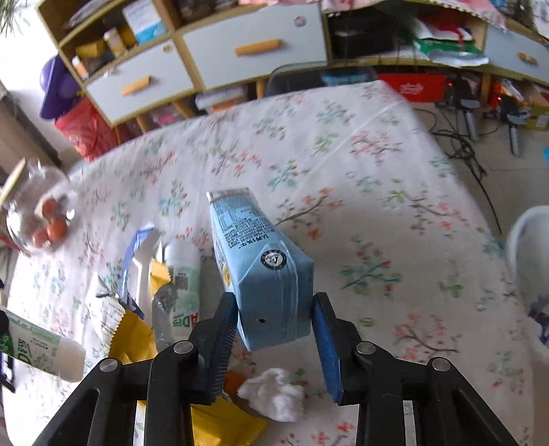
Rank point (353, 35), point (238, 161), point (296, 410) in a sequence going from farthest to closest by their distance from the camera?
point (353, 35) → point (238, 161) → point (296, 410)

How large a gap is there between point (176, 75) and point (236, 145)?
0.52 meters

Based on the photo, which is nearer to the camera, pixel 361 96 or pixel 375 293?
pixel 375 293

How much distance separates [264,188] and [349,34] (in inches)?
22.56

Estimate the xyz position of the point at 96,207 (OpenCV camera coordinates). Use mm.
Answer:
(-252, -33, 264)

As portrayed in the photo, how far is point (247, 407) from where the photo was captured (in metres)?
0.13

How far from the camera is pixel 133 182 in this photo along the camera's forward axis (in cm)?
26.3

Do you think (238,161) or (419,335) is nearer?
(419,335)

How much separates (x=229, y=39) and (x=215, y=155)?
47.0 centimetres

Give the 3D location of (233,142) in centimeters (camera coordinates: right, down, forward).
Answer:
(-4.6, -10.0, 25.1)

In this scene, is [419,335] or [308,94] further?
[308,94]

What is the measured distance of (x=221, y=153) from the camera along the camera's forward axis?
248mm

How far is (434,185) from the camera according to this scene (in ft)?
0.58

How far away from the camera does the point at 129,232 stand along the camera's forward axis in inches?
9.15

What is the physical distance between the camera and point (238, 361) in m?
0.15

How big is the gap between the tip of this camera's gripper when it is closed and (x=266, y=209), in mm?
95

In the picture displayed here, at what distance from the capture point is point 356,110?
235 millimetres

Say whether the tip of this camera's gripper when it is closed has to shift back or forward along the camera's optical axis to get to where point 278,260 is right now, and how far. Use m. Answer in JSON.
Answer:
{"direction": "back", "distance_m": 0.028}

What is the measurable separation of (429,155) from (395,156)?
0.04 metres

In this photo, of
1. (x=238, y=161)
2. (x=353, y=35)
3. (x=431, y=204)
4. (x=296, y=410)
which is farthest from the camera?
(x=353, y=35)

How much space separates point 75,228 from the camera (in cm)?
26.2

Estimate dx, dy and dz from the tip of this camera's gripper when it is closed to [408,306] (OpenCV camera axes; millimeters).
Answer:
(95, 18, 13)

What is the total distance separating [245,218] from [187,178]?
15.0cm

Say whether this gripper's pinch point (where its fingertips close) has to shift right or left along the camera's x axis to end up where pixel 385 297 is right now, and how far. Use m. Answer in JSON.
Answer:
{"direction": "right", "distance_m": 0.078}

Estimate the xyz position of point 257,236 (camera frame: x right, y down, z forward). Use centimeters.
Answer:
(-0.8, 0.3, 11.5)

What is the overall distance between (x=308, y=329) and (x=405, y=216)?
0.410ft

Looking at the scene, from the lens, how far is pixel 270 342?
11.3 centimetres
